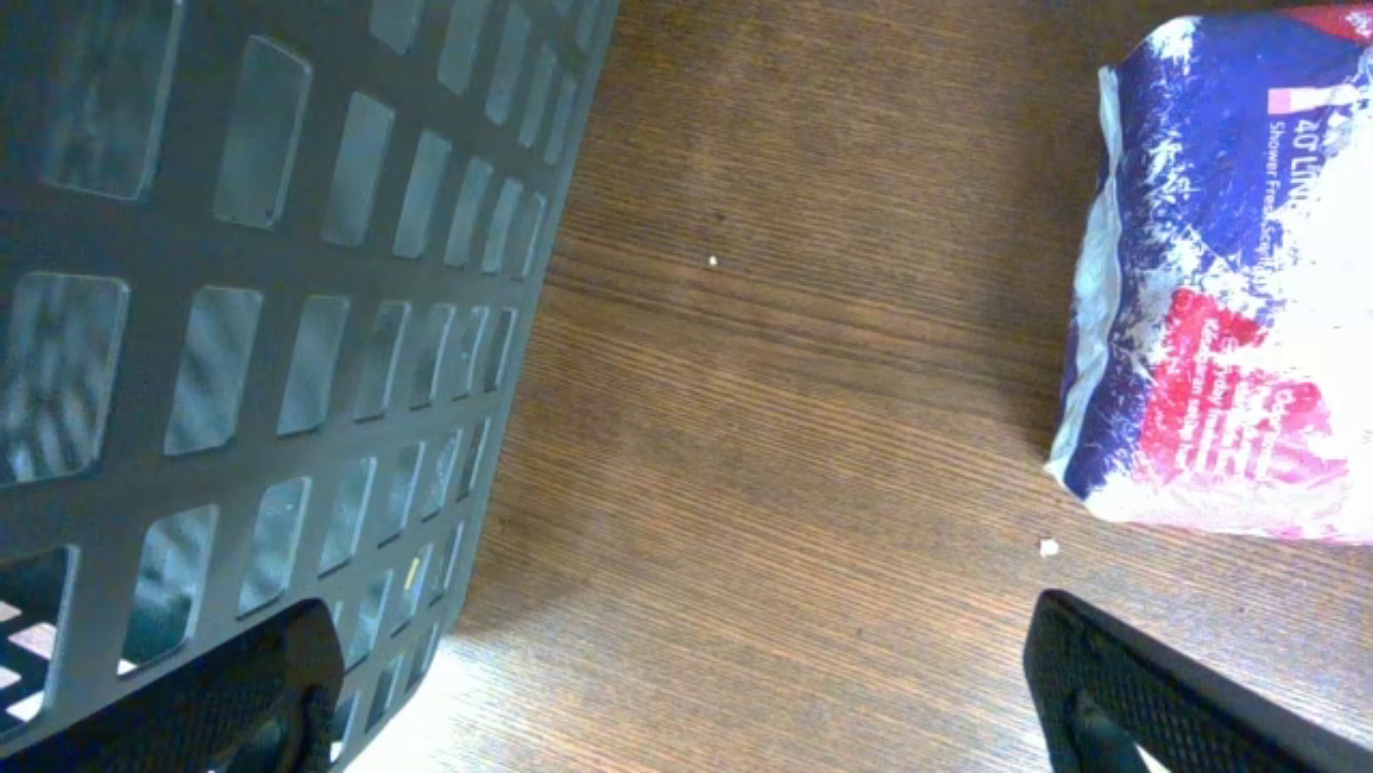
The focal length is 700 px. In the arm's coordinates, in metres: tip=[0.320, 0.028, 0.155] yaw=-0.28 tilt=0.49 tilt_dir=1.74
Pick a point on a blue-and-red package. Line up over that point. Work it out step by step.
Blue-and-red package: at (1213, 441)
Going straight down, the gripper lands at: (788, 472)
Gap right in the picture ≈ 0.112 m
Gap up in the picture ≈ 0.021 m
Picture right, in the arm's axes = (cos(yaw), sin(yaw)) = (cos(-0.28), sin(-0.28)) = (0.961, -0.276)
Picture up, in the arm's axes = (-sin(yaw), cos(yaw)) = (0.276, 0.961)
Move = gap right × picture right + gap up × picture up = 0.112 × (0.961, -0.276) + 0.021 × (0.276, 0.961) = (0.113, -0.011) m
Goal = tip + move = (0.320, 0.028) + (0.113, -0.011) = (0.433, 0.017) m
Distance to move = √(0.113² + (-0.011)²) = 0.114 m
Lined up already (within 0.02 m)? 0.114 ≥ 0.02, so no
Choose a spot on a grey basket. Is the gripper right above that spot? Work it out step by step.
Grey basket: at (288, 162)
Going straight down, the gripper lands at: (788, 472)
Gap right in the picture ≈ -0.067 m
Gap up in the picture ≈ 0.069 m
Picture right, in the arm's axes = (cos(yaw), sin(yaw)) = (cos(-0.28), sin(-0.28)) = (0.961, -0.276)
Picture up, in the arm's axes = (-sin(yaw), cos(yaw)) = (0.276, 0.961)
Move = gap right × picture right + gap up × picture up = -0.067 × (0.961, -0.276) + 0.069 × (0.276, 0.961) = (-0.045, 0.085) m
Goal = tip + move = (0.320, 0.028) + (-0.045, 0.085) = (0.275, 0.113) m
Distance to move = √((-0.045)² + 0.085²) = 0.096 m
Lined up (within 0.02 m)? 0.096 ≥ 0.02, so no
